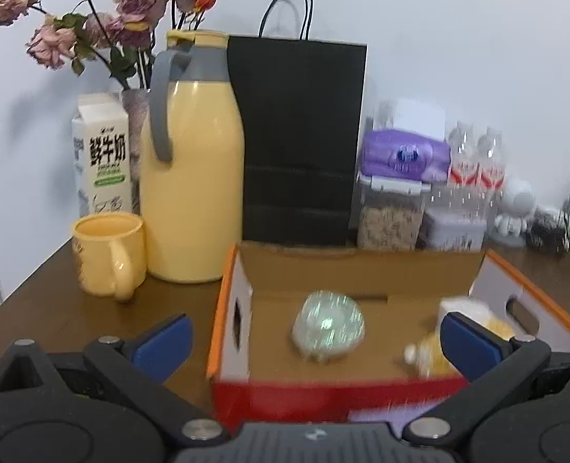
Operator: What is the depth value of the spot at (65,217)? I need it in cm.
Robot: It's about 73.0 cm away.
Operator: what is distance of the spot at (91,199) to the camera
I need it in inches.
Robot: Around 20.5 in.
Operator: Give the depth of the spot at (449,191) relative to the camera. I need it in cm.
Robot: 67.4 cm or so.
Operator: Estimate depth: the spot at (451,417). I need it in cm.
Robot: Depth: 6.2 cm.
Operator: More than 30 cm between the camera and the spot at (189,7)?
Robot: yes
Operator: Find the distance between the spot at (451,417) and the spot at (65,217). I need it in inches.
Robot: Estimated: 32.8 in.
